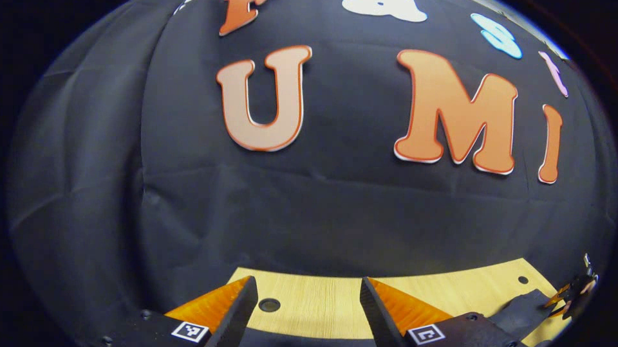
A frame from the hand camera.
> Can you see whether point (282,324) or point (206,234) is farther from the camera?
Point (206,234)
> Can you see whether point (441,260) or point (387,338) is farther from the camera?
Point (441,260)
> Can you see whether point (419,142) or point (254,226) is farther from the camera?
Point (254,226)
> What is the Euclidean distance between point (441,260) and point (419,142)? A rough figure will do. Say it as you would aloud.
Forty-three centimetres
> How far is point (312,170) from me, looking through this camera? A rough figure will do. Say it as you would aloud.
Forty-eight centimetres
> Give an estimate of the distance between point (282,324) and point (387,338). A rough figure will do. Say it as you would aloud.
Forty-three centimetres
